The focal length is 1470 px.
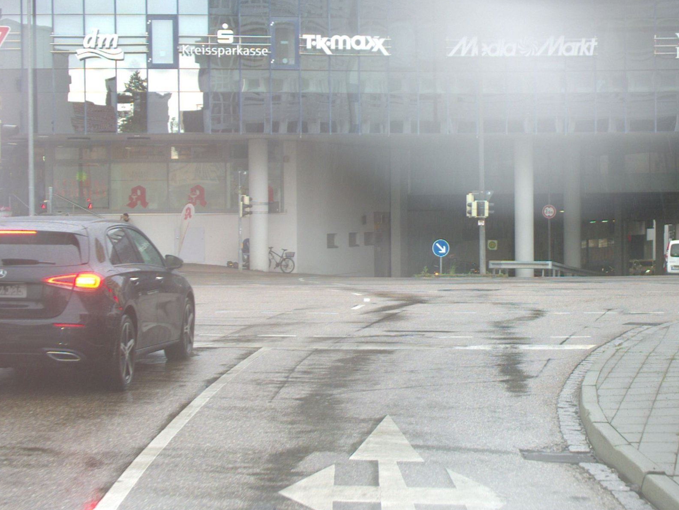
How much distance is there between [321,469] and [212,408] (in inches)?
103

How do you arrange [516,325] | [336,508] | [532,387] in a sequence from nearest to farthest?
[336,508] < [532,387] < [516,325]

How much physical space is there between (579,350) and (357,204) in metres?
52.2

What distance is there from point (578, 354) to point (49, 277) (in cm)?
594

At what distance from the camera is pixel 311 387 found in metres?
12.7

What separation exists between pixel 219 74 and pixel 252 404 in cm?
4676

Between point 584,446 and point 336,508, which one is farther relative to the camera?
point 584,446

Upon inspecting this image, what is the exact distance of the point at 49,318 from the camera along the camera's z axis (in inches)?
462

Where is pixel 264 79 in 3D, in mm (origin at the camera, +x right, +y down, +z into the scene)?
(-2939, -6851, 57670)

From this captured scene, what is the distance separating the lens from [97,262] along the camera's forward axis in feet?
38.8

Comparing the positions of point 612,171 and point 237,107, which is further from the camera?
point 612,171

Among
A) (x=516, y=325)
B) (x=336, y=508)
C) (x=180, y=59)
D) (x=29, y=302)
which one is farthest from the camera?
(x=180, y=59)

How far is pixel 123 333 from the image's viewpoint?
38.8ft

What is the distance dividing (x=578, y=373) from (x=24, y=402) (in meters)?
5.33

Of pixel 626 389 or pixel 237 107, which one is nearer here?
pixel 626 389

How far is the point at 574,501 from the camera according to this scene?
807 centimetres

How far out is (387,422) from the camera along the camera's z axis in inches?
415

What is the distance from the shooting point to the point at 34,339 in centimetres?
1169

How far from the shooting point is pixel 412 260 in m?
73.1

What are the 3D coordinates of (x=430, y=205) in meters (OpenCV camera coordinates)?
(4.80, -2.59, 77.46)

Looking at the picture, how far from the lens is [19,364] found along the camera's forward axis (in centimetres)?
1187

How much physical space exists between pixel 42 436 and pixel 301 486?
7.48 feet

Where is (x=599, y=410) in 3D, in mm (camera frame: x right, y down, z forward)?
(1999, 1184, 11293)
